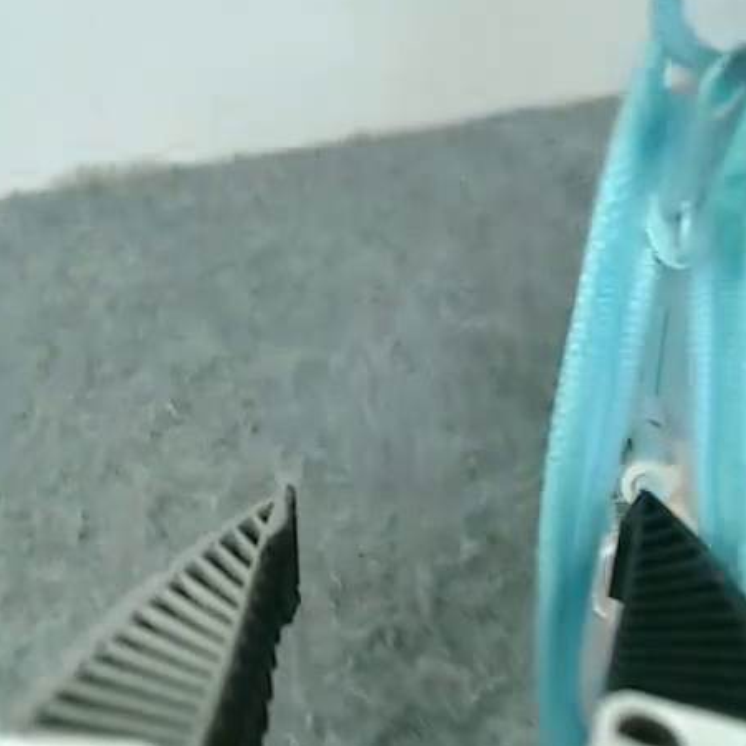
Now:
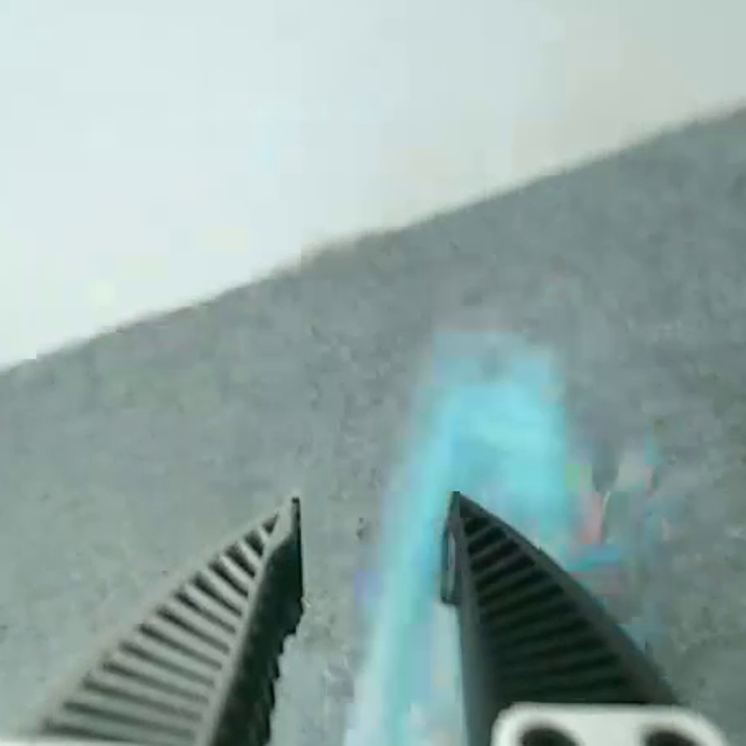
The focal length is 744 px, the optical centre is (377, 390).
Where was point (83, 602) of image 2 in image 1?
out of view
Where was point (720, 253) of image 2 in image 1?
[543, 248]
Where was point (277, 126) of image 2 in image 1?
[48, 14]
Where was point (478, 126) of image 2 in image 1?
[300, 66]
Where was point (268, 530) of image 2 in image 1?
on the gripper
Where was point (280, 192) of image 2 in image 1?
[45, 98]
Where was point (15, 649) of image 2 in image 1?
out of view
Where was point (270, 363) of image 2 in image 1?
out of view
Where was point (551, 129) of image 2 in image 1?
[380, 85]
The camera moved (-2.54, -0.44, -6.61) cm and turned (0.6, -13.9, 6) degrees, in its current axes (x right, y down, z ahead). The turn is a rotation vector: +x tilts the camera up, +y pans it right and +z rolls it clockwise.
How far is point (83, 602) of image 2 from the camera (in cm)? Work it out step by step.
In image 1: out of view, so can't triangulate
Depth ≈ 36.7 cm
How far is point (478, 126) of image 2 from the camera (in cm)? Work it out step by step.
In image 1: (300, 66)
Lens distortion: small
Without the rotation = (300, 66) rotated by (-0.6, 13.9, -6) degrees = (448, 76)
Shift in y = 76 - 126 = -50 px
Pixels from centre = 76 - 390 = -314 px
Depth = (focal length * move down - pixels from centre * move ahead) / shift = (744 * (-0.44) - (-314) * (-6.61)) / (-50) = (-327.36 - 2075.54) / (-50) = -2402.9 / (-50) = 48.1 cm
